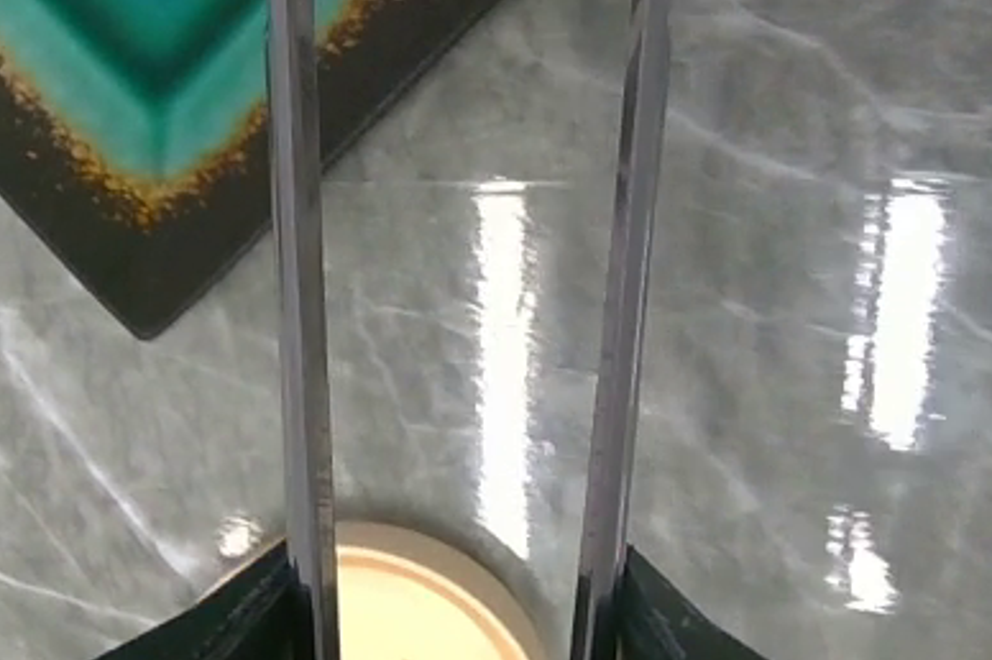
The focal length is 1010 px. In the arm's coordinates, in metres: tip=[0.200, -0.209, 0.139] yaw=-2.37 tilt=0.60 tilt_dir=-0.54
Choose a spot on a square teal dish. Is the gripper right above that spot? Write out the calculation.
Square teal dish: at (72, 24)
Going straight down, the gripper lands at: (569, 365)
Offset right in the picture ≈ -0.126 m
Offset up in the picture ≈ 0.085 m
Picture right, in the arm's axes = (cos(yaw), sin(yaw)) = (cos(-2.37), sin(-2.37)) = (-0.717, -0.697)
Picture up, in the arm's axes = (-sin(yaw), cos(yaw)) = (0.697, -0.717)
Move = offset right × picture right + offset up × picture up = -0.126 × (-0.717, -0.697) + 0.085 × (0.697, -0.717) = (0.150, 0.027) m
Goal = tip + move = (0.200, -0.209) + (0.150, 0.027) = (0.350, -0.182) m
Distance to move = √(0.150² + 0.027²) = 0.152 m
Lined up (within 0.02 m)? 0.152 ≥ 0.02, so no
